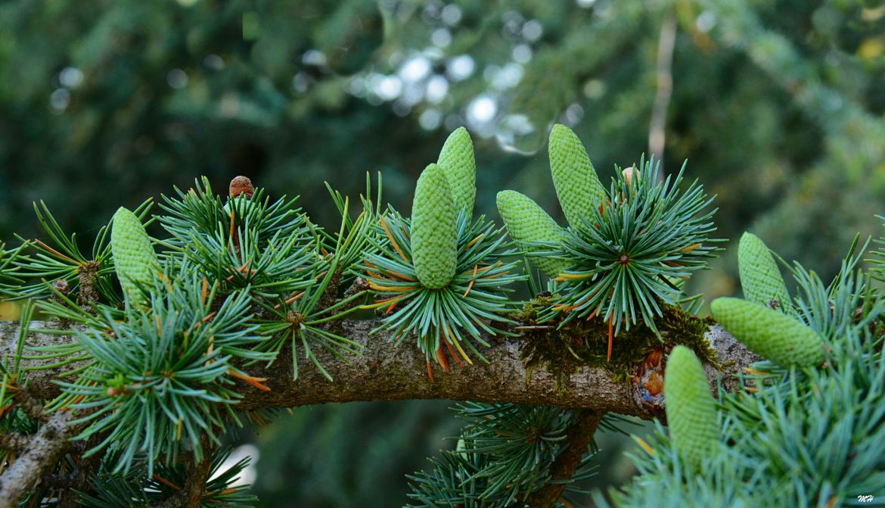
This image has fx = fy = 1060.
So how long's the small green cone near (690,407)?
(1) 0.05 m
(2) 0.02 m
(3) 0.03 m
1

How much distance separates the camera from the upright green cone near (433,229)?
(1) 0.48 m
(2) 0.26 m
1

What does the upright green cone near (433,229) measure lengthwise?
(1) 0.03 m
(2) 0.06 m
2

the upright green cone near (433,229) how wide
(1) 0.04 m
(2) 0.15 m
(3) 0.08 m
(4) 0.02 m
4

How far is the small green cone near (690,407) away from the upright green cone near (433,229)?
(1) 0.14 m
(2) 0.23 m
1

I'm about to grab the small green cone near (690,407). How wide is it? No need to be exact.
0.02 m

